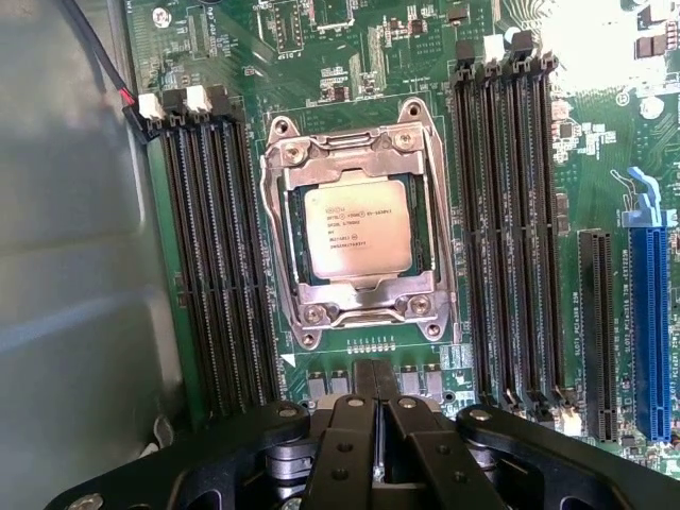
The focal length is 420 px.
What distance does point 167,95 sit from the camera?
0.543ft

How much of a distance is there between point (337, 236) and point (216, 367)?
86mm

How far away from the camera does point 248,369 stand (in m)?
0.194

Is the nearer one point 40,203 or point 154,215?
point 40,203

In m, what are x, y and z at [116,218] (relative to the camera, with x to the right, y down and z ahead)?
(-0.090, -0.017, 0.168)

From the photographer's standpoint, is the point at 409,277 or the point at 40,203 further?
the point at 409,277

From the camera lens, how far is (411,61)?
173mm

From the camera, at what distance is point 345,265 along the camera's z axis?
0.179m

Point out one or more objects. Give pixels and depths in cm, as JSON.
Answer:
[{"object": "cpu", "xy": [357, 227], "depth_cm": 17.6}, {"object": "green motherboard", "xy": [351, 63], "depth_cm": 17.5}]

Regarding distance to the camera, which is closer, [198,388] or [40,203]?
[40,203]

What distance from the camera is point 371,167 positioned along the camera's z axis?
17.3 cm

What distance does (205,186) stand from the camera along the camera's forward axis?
0.185 meters

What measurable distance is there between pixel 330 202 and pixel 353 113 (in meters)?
0.039

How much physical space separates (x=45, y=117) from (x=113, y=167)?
35 mm

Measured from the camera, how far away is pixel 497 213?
0.174 m

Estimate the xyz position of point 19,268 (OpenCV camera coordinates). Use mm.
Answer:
(-93, 2, 121)

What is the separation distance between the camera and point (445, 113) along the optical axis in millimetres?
173

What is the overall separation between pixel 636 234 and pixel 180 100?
0.193 metres
